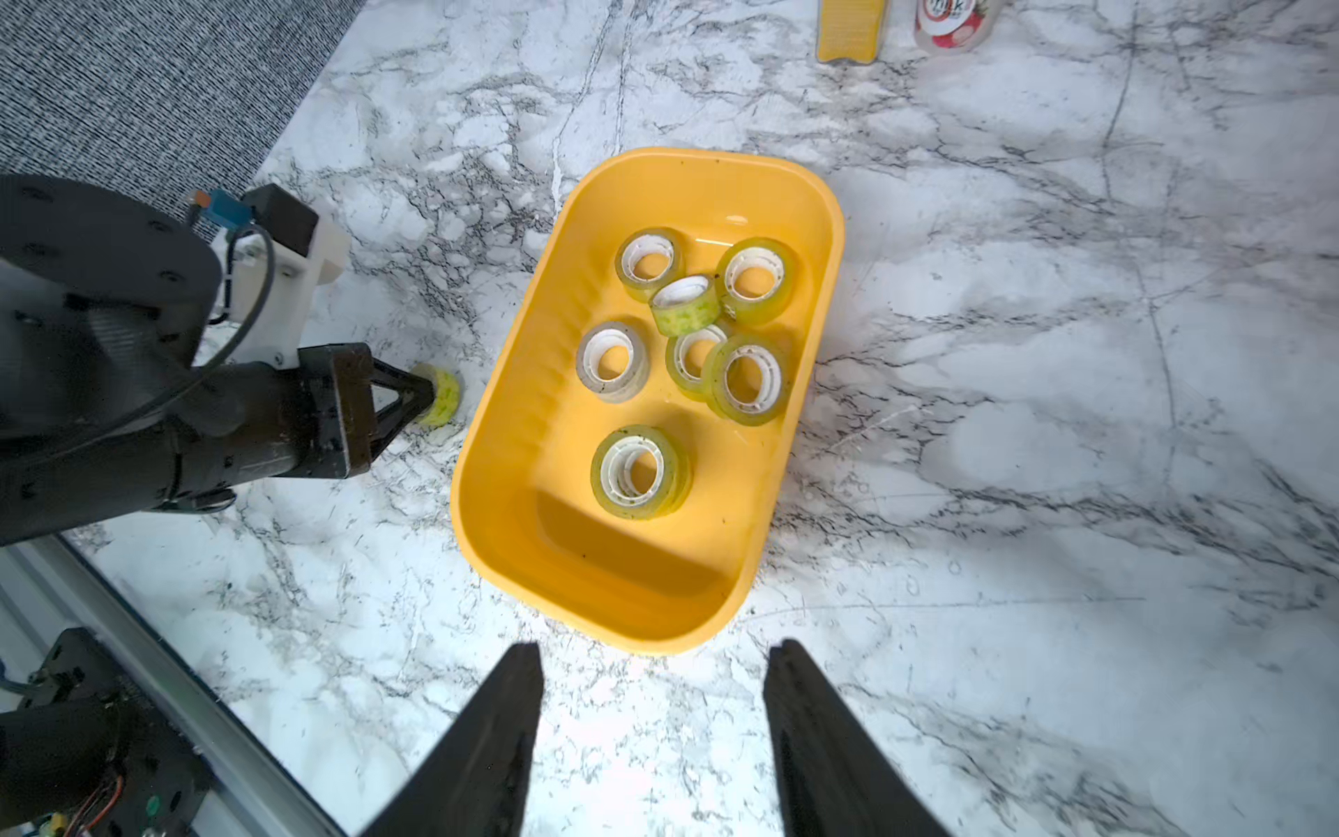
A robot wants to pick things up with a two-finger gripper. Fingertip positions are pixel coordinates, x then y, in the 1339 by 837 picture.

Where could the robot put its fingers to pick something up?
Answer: [[615, 536], [685, 425]]

